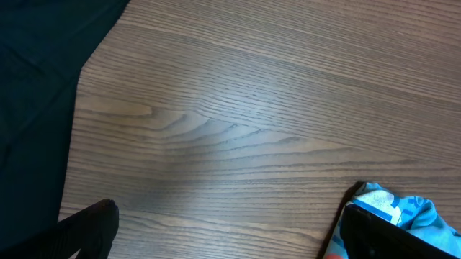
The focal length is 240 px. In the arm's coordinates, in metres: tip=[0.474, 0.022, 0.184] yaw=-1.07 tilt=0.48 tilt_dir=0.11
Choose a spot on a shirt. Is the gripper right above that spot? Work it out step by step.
Shirt: at (407, 211)
Spot straight below the gripper: (199, 155)
Error right in the picture ≈ 0.262 m
Error up in the picture ≈ -0.071 m
Picture right, in the arm's axes = (cos(yaw), sin(yaw)) = (cos(-1.07), sin(-1.07)) = (0.480, -0.877)
Picture up, in the arm's axes = (-sin(yaw), cos(yaw)) = (0.877, 0.480)
Move = error right * picture right + error up * picture up = 0.262 * (0.480, -0.877) + (-0.071) * (0.877, 0.480) = (0.063, -0.264) m
Target = tip + move = (0.474, 0.022) + (0.063, -0.264) = (0.537, -0.242) m
Distance to move = sqrt(0.063^2 + (-0.264)^2) = 0.271 m
Lined up (within 0.02 m)? 0.271 >= 0.02, so no
